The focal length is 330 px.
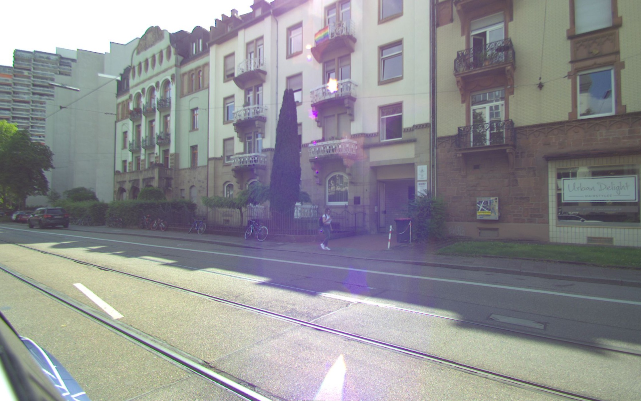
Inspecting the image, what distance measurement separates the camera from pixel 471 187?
53.1ft

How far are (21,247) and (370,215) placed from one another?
16.2 metres

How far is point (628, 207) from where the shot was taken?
12.7 metres

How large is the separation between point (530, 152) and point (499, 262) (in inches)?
302

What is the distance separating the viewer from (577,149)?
13.7 m

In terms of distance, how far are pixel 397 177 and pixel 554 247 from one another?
881cm

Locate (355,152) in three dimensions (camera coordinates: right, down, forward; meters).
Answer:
(2.37, -2.71, 19.81)

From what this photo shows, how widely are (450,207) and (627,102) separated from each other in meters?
7.70

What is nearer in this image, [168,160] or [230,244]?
[230,244]

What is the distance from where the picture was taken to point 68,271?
7951 millimetres

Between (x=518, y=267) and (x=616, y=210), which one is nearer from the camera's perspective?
(x=518, y=267)

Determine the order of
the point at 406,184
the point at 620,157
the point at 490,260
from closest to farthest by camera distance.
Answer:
1. the point at 490,260
2. the point at 620,157
3. the point at 406,184

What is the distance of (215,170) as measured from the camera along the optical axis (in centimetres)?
2881

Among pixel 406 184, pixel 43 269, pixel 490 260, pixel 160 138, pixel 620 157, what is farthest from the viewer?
pixel 160 138

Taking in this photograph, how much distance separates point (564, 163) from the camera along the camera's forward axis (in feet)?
45.9

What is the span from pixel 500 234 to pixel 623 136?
5.75m

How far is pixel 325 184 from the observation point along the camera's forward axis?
70.0 ft

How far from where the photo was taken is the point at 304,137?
2295 centimetres

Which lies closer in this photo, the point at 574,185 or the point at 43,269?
the point at 43,269

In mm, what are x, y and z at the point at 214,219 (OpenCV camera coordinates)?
(-8650, 1674, 28624)

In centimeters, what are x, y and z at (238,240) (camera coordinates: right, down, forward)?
(-383, 197, 1648)

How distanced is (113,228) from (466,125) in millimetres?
25912

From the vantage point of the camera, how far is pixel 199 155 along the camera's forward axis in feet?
99.9
